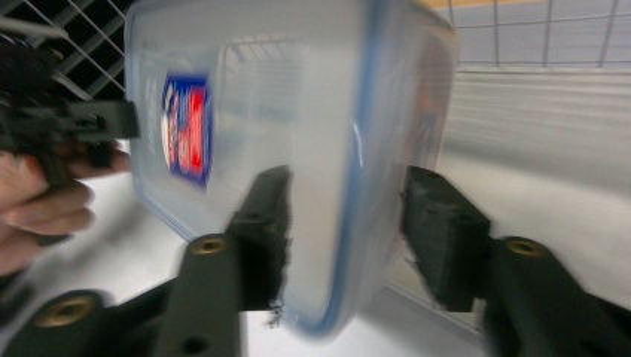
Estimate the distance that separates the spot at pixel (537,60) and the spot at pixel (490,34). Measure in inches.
About 2.0 in, straight-line.
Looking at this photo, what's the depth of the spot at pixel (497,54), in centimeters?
Maybe 21.8 cm.
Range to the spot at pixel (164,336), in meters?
Its depth is about 0.047 m.
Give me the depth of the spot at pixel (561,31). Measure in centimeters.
I'd estimate 20.7 cm.
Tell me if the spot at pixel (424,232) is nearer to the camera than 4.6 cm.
no
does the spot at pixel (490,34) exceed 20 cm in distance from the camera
yes
